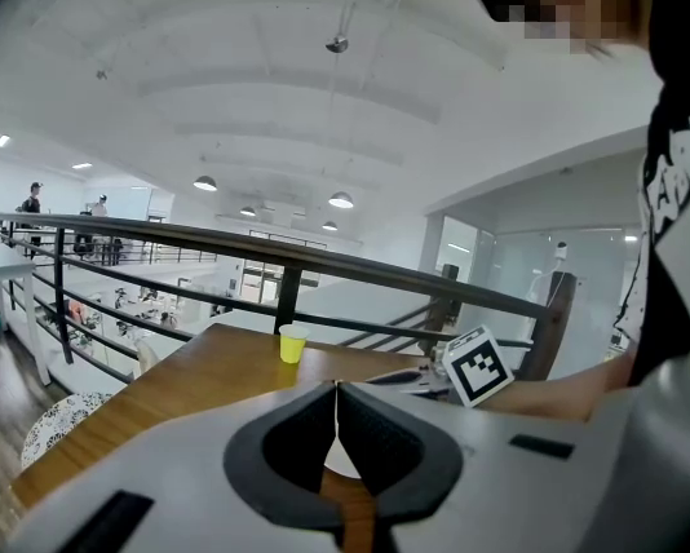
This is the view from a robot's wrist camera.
closer to camera (the spot at pixel column 322, row 119 vs the spot at pixel column 237, row 151): the spot at pixel column 322, row 119
distant one of the spot at pixel column 372, row 131, the spot at pixel column 477, row 131: the spot at pixel column 372, row 131
the spot at pixel column 182, row 162 z-depth: 343cm
true distance the spot at pixel column 477, row 131 to the spot at pixel column 281, row 231: 454cm
